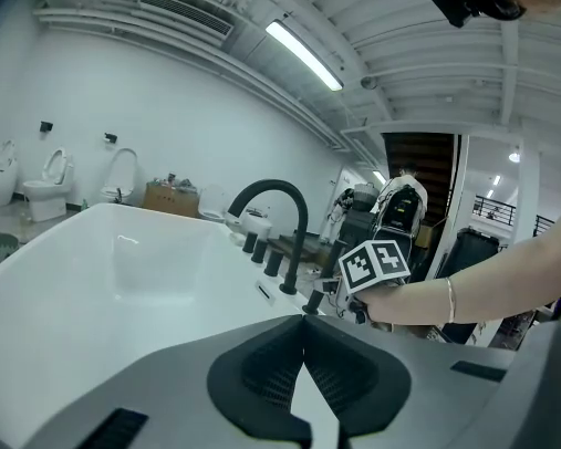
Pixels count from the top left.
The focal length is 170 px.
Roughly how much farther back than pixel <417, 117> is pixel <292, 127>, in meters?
1.46 m more distance.

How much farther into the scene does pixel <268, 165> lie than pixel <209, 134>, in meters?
By about 0.85 m.

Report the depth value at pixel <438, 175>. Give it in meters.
Looks like 2.78 m.

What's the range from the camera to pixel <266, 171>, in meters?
Depth: 3.80 m.

